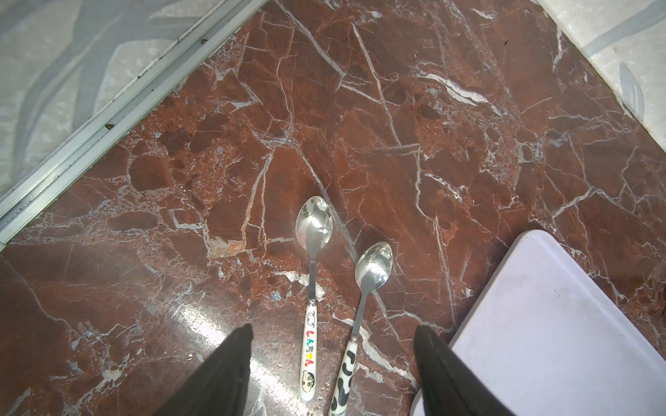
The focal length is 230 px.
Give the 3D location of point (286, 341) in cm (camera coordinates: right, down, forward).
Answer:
(-4.4, 12.4, 22.9)

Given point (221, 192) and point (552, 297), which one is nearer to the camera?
point (221, 192)

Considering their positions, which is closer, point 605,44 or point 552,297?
point 552,297

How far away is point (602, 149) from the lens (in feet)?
1.070

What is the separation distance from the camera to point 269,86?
244 mm

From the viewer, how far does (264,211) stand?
23.4cm

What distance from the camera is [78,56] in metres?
0.210

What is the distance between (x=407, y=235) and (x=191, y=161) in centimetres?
23.4

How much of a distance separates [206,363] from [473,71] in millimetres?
373

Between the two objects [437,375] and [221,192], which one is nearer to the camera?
[437,375]

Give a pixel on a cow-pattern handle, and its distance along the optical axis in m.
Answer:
(345,374), 0.227 m

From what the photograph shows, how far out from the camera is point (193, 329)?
0.703 ft

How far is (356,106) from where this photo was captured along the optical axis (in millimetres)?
261

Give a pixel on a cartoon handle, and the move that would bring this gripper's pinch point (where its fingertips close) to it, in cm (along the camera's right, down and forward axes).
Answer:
(309, 350), offset (-2.1, 7.8, 12.7)

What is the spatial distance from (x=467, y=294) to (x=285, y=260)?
211 millimetres

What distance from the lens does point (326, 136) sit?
0.252 metres

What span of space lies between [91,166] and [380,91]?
0.957 feet

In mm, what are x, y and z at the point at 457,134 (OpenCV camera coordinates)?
(153, -82, 283)

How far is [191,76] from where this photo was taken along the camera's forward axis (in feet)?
0.755
